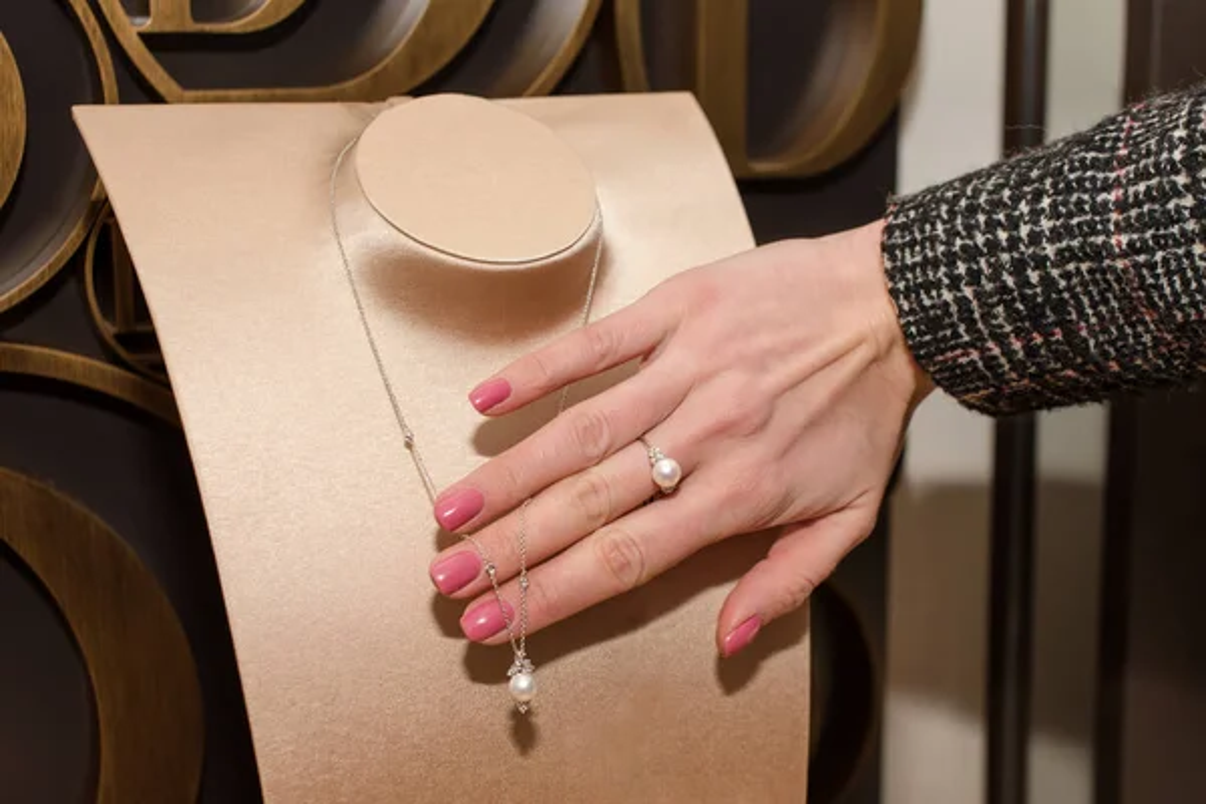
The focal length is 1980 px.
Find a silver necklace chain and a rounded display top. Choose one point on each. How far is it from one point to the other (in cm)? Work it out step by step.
Silver necklace chain: at (417, 453), depth ≈ 67.7 cm
Rounded display top: at (475, 179), depth ≈ 71.3 cm
Difference in the image plane ≈ 9.9 cm
Depth difference = 71.3 − 67.7 = 3.6 cm
Distance = √(difference in the image plane² + depth difference²) = √(9.9² + 3.6²) = 10.5 cm
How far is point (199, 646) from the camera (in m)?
0.836
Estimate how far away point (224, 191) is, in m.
0.696
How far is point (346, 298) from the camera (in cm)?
69.2
